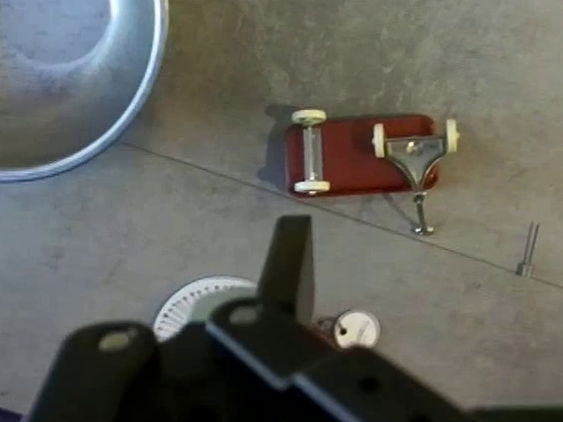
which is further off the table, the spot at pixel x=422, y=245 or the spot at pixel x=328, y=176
the spot at pixel x=328, y=176
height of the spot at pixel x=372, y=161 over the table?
~3cm
